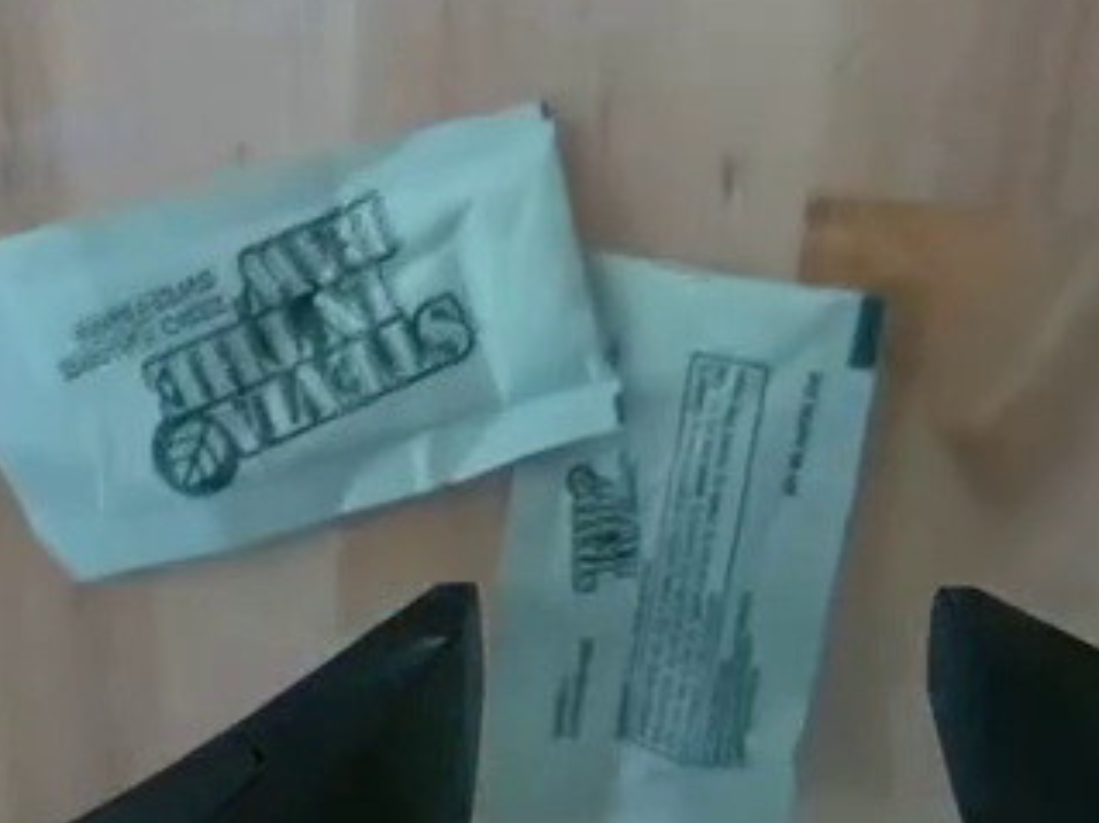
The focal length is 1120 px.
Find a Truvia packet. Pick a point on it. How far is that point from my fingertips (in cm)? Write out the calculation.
Where the fingertips would meet: at (712, 636), depth: about 11.0 cm
Truvia packet: at (266, 349), depth: about 10.8 cm
Forward = object depth - fingertip depth = 10.8 - 11.0 = -0.2 cm
Right of the fingertips: about -4.3 cm
Down from the fingertips: about -2.8 cm
Total distance = sqrt(forward^2 + right^2 + down^2) = sqrt((-0.2)^2 + (-4.3)^2 + (-2.8)^2) = 5.1 cm
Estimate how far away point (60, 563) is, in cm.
11.4
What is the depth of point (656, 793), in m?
0.12
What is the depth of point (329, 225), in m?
0.11
